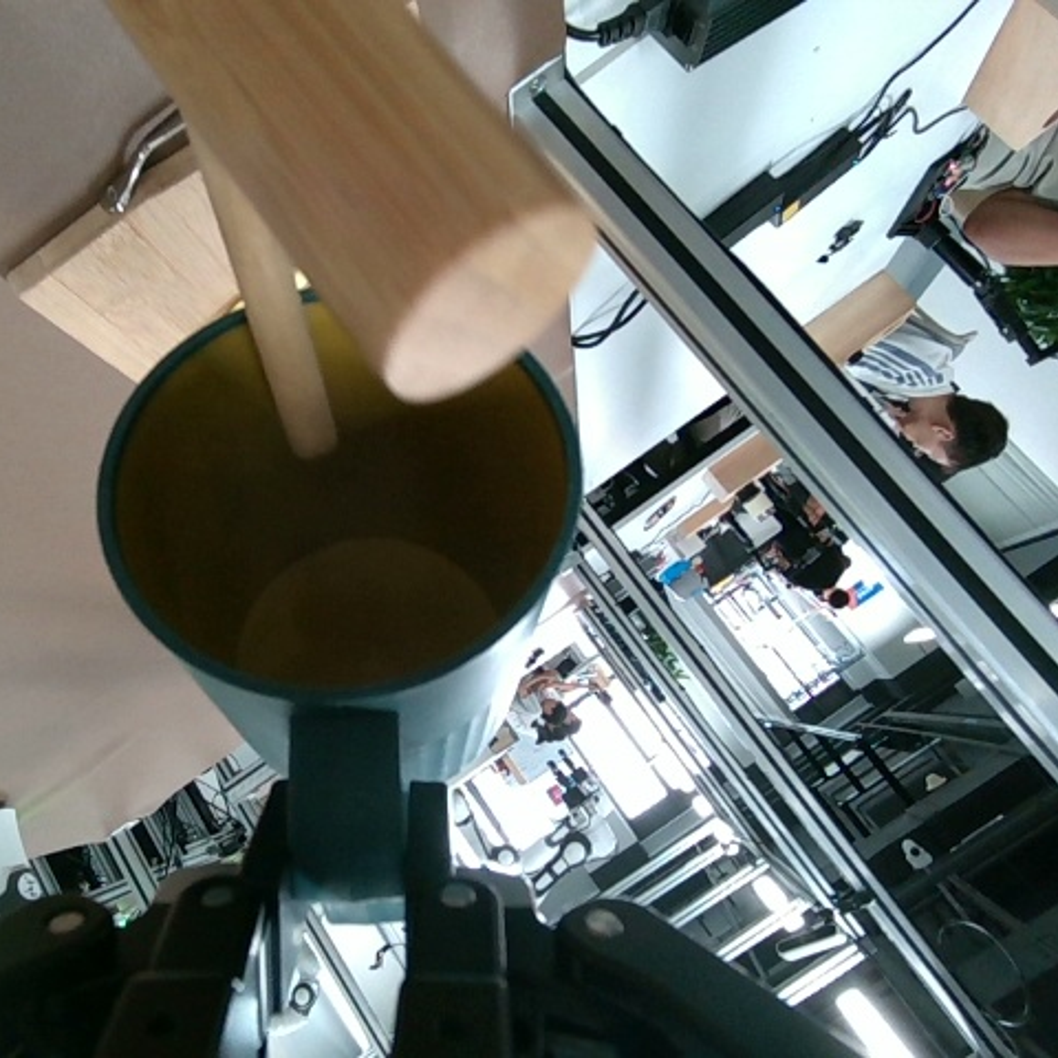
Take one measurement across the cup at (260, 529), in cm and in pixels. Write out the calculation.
True size ≈ 7.3 cm
Edge pixels: (97, 492), (548, 594)
Size in the image = √((548 - 97)² + (594 - 492)²) = 462 px
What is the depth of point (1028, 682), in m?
0.41
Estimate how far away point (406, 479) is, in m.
0.18
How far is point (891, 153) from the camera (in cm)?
105.2
